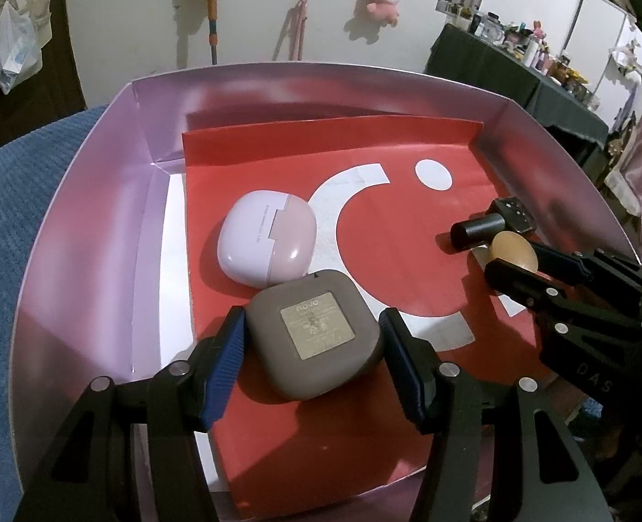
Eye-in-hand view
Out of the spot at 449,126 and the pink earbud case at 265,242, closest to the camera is the pink earbud case at 265,242.
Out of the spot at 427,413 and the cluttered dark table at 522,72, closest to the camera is the spot at 427,413.
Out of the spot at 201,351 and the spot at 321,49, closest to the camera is the spot at 201,351.
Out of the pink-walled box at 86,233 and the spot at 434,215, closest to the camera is the pink-walled box at 86,233.
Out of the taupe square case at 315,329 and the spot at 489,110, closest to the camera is the taupe square case at 315,329.
